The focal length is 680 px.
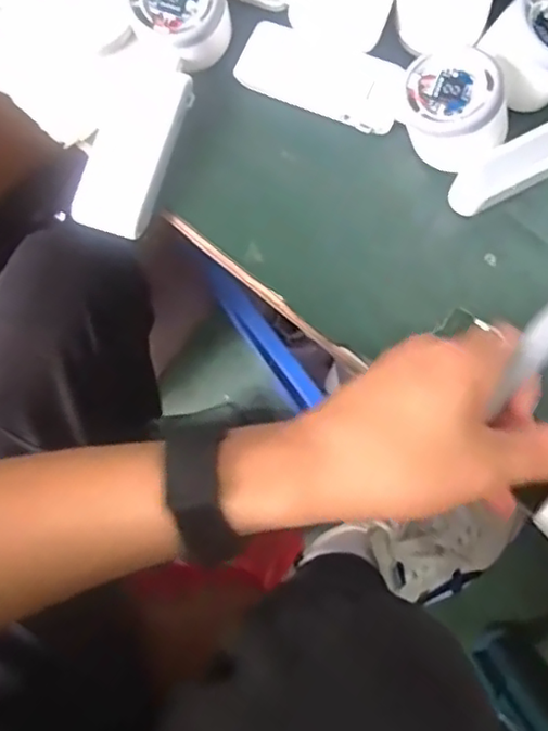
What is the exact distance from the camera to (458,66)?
1.189 ft

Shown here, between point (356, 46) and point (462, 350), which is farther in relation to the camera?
point (356, 46)

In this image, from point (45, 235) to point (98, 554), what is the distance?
0.403 metres

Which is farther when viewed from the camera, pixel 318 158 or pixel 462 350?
pixel 318 158

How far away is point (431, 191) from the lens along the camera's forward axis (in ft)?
1.321

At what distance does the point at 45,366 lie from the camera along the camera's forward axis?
579mm

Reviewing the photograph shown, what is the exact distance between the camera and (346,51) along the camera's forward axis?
0.398m

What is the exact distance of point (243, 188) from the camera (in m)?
0.414

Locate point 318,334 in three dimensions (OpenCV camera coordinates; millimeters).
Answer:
(27, -20, 405)

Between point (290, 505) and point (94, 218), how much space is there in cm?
21.0

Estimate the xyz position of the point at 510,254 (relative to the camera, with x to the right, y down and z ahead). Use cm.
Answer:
(14.2, -6.7, 39.8)

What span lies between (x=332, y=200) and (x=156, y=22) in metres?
0.148

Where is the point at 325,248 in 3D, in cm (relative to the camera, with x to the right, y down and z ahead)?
(3.1, -7.2, 40.6)

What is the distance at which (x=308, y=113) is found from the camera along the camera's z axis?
16.07 inches

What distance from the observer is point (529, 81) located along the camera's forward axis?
36.9 cm

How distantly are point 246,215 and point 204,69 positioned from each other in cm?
10.2

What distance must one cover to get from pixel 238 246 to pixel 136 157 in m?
0.080

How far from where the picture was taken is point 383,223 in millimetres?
405

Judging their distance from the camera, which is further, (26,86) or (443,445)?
(26,86)

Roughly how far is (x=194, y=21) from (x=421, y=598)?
533 mm

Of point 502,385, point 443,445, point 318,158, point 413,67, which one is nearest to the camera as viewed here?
point 443,445

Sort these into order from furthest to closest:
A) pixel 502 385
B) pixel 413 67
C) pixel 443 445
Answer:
1. pixel 413 67
2. pixel 502 385
3. pixel 443 445

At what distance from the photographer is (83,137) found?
41.9cm
